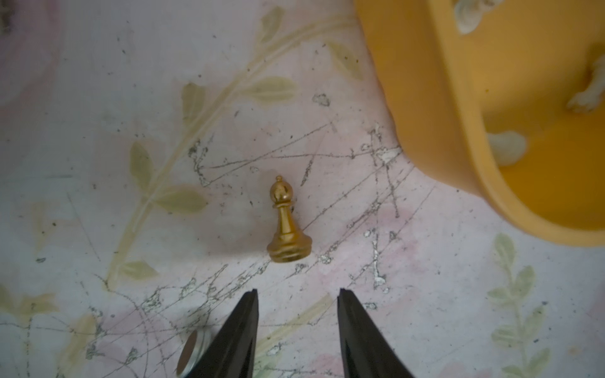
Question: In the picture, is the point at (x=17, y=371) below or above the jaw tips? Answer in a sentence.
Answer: The point at (x=17, y=371) appears below the jaw tips in the picture.

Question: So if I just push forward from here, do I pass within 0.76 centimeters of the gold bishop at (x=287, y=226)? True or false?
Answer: false

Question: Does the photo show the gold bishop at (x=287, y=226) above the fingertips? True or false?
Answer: True.

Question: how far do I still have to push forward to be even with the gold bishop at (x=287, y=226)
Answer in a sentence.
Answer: Along where the gripper points, the separation between its tips and the gold bishop at (x=287, y=226) is 3.1 centimeters.

